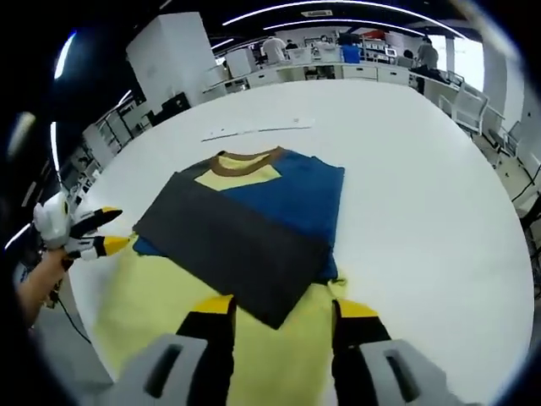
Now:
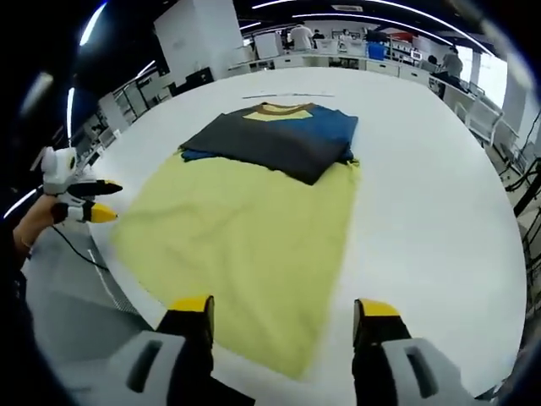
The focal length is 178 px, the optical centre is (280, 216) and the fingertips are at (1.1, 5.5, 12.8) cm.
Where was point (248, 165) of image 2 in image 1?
[195, 281]
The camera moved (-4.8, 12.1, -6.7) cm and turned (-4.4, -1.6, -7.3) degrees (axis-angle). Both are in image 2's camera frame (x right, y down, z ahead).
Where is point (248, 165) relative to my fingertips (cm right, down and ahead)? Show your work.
Same point in image 1: (195, 281)
Lens distortion: too large to triangulate
Depth: about 24.1 cm
Right of the camera: about -4.6 cm
Down from the camera: about -7.3 cm
Offset = (right, down, depth) - fingertips = (-4.6, -7.3, 24.1) - (1.1, 5.5, 12.8) = (-5.7, -12.8, 11.3) cm
If I closed now, would that point be between the fingertips? no
